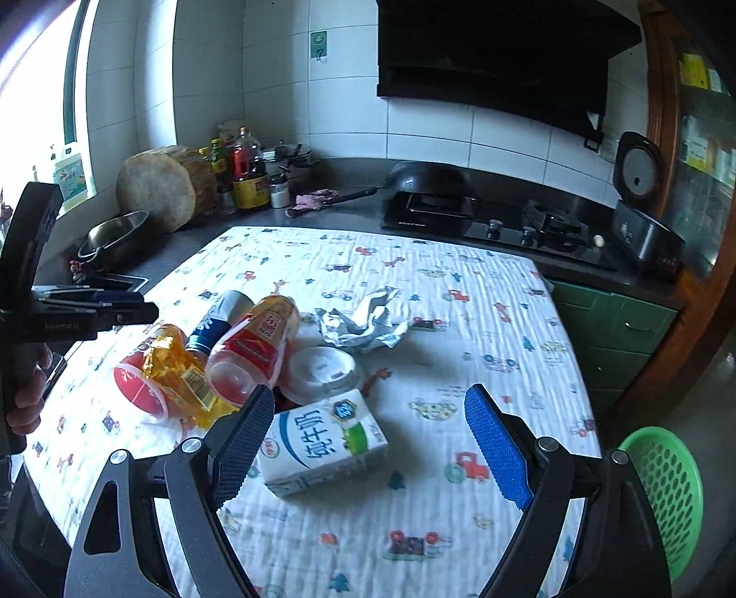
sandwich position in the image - can't see any sandwich
the milk carton depth from viewpoint - 22 cm
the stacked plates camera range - no stacked plates visible
the spot at pixel x=198, y=253/the spot at pixel x=234, y=534 closer to camera - the spot at pixel x=234, y=534
